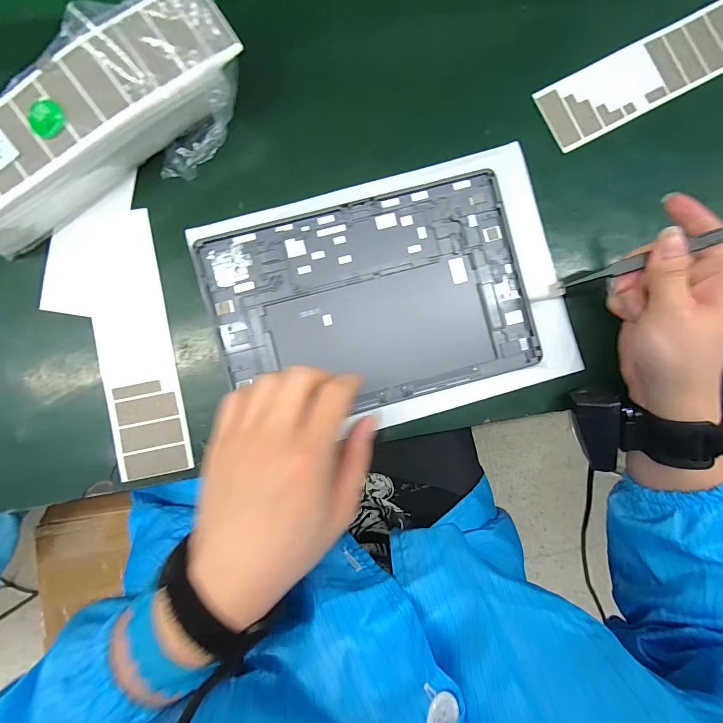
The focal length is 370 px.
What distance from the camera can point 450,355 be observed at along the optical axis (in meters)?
0.311

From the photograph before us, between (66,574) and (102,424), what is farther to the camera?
(66,574)

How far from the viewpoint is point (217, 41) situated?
253mm

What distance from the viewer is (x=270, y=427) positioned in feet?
0.641

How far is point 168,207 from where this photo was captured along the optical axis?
12.06 inches

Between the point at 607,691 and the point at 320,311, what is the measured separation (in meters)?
0.280

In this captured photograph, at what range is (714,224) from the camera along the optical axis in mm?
255

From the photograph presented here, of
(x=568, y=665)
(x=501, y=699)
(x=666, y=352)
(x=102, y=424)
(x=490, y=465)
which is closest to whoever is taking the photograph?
(x=501, y=699)

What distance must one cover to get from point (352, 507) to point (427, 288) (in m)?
0.186

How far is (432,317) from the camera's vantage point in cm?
31.1

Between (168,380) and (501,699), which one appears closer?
(501,699)

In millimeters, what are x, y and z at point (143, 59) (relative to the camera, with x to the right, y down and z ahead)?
(-147, -204, 248)

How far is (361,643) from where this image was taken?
20.5cm

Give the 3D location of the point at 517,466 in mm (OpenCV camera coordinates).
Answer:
(437, 293, 1030)

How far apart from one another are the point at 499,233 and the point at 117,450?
362mm

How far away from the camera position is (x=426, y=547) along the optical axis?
0.805 ft

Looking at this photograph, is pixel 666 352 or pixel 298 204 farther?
pixel 298 204

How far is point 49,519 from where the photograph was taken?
0.731 m

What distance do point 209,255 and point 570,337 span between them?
1.008ft

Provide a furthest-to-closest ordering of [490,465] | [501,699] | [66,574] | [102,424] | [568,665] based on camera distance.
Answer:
[490,465], [66,574], [102,424], [568,665], [501,699]

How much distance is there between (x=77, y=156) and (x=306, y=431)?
249mm

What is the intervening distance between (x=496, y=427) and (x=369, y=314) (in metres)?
0.838

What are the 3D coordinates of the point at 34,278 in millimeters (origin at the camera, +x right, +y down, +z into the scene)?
(-268, -68, 301)
